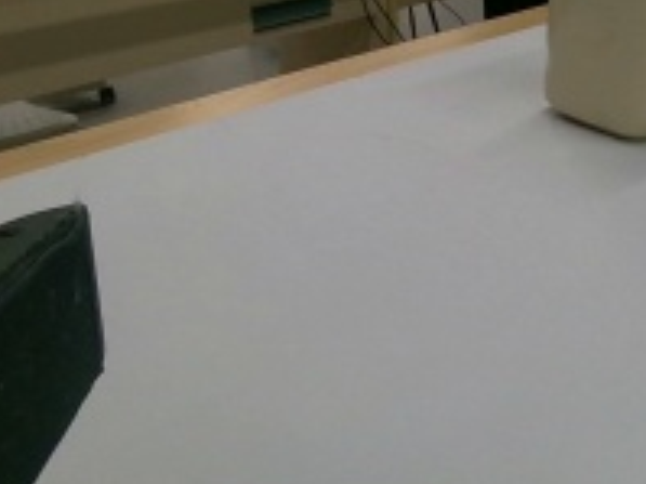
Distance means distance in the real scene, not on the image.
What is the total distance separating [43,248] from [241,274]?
0.223m

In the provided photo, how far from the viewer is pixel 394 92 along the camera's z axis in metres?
0.475

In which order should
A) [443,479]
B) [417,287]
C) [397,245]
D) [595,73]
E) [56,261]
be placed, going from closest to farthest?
[56,261], [443,479], [417,287], [397,245], [595,73]

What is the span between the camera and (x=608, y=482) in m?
0.203

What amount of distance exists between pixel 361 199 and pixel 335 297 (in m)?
0.080

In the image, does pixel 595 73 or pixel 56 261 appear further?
pixel 595 73

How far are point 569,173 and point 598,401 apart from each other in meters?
0.161

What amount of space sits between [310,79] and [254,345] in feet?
1.135

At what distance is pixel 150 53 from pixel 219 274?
130.5 centimetres

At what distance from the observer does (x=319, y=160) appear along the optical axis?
15.57 inches

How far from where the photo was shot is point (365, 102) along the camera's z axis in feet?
1.520

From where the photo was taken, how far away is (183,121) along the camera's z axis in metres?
0.514

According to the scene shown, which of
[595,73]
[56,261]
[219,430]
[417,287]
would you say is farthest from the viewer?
[595,73]

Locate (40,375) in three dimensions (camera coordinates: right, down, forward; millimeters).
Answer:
(-32, 15, 83)

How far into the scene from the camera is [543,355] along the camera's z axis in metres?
0.249

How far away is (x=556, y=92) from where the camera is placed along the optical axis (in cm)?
40.5

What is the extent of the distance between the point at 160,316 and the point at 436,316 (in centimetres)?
10.9

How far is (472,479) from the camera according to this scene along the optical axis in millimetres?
209

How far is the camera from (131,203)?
0.369m

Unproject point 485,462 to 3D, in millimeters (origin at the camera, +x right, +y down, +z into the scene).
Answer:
(49, 65, 213)

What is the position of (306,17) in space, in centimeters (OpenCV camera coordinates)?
(-3.8, -53.4, 164.7)

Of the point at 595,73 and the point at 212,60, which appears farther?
the point at 212,60

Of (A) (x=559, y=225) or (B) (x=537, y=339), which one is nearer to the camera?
(B) (x=537, y=339)
